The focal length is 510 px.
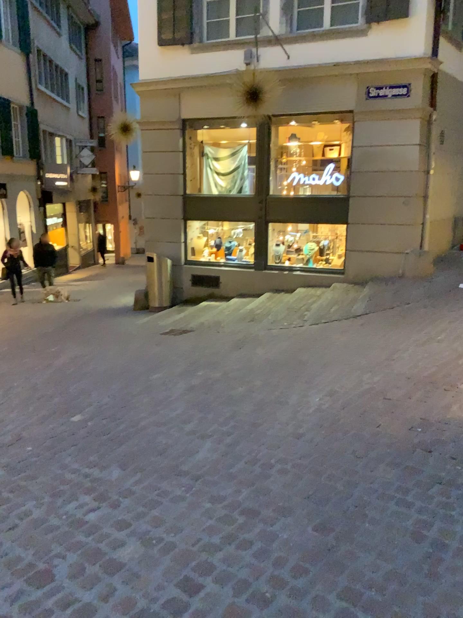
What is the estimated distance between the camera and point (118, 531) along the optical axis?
2295 mm

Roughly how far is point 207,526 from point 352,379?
7.60ft

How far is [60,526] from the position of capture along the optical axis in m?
2.35

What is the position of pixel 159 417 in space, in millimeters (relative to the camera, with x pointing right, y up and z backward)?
(-513, -829, -3676)

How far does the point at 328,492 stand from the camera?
2.57 meters

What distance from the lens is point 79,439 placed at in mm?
3357

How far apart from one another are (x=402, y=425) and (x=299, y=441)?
2.38ft

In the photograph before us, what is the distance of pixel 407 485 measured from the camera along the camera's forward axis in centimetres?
262

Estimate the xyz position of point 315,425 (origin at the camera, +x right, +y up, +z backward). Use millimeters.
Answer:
(566, -812, -3389)

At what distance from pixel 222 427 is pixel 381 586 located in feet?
5.46

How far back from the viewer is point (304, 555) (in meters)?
2.09

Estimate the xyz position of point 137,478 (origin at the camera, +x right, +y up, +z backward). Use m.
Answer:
(-0.51, -0.96, -2.80)

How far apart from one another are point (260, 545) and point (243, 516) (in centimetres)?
23

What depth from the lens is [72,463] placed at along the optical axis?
3.00 metres

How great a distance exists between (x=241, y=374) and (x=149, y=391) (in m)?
0.86

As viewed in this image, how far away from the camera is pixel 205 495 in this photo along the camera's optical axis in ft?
8.49

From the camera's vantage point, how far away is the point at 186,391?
13.9 ft
